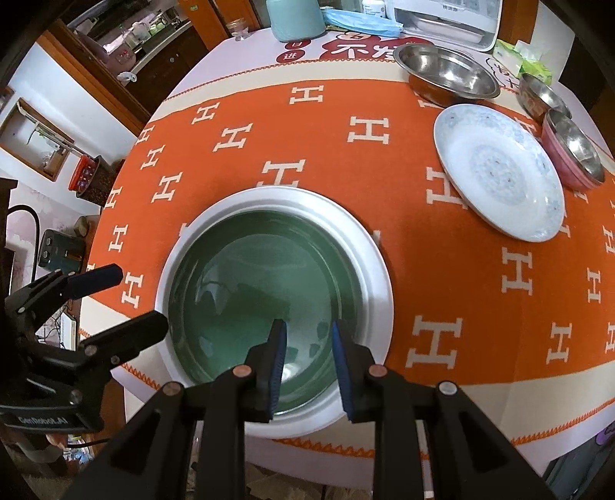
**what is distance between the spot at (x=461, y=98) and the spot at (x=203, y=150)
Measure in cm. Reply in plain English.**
About 33.8 centimetres.

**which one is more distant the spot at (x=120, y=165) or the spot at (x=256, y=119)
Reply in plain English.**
The spot at (x=120, y=165).

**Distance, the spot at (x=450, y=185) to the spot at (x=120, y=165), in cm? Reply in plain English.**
Looks like 160.5 centimetres.

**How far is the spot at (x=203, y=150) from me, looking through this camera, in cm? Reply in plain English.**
I'd say 27.4 centimetres.

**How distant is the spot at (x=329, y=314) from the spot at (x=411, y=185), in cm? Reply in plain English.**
The distance is about 14.5 centimetres.

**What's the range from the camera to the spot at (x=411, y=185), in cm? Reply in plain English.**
Close to 20.3 centimetres.

